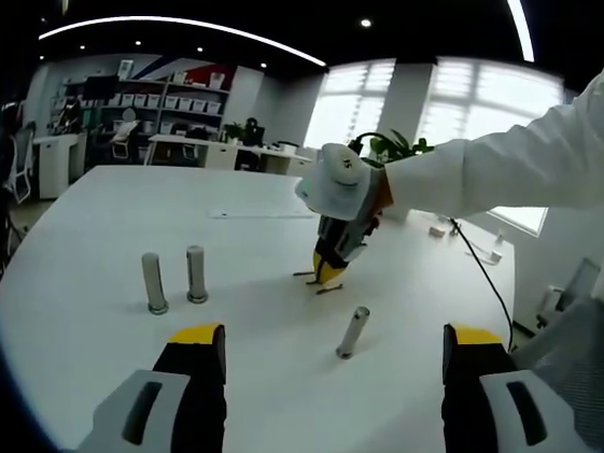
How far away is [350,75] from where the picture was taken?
3.417m

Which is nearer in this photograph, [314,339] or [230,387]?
[230,387]

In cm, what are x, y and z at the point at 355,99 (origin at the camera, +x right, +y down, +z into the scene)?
(84.6, -214.1, 331.6)

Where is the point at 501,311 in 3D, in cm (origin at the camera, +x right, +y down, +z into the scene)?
(42.4, 18.8, 32.4)

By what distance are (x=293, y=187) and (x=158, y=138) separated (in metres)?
2.487

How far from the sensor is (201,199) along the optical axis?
570 mm

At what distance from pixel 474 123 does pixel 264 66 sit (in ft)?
15.964

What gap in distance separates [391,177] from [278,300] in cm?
20.3

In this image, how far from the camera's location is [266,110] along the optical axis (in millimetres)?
5182

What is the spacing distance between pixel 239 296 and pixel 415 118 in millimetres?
2962

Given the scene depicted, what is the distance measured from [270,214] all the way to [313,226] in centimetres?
11.4

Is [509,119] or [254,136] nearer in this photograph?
[509,119]

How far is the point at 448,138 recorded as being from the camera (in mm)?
2092

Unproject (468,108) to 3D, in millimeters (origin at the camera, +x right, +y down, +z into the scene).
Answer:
(1864, -1393, 1825)

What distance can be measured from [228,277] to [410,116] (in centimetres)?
298.1

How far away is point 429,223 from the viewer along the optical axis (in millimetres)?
1004

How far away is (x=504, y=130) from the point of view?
151.7cm

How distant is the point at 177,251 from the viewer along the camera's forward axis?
1.047 ft

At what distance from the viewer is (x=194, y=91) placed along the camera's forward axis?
410.4cm

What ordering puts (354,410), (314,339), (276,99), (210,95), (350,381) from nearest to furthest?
(354,410), (350,381), (314,339), (210,95), (276,99)

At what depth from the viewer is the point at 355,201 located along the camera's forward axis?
0.713 feet

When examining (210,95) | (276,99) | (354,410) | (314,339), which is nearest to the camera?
(354,410)

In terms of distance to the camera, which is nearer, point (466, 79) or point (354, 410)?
point (354, 410)
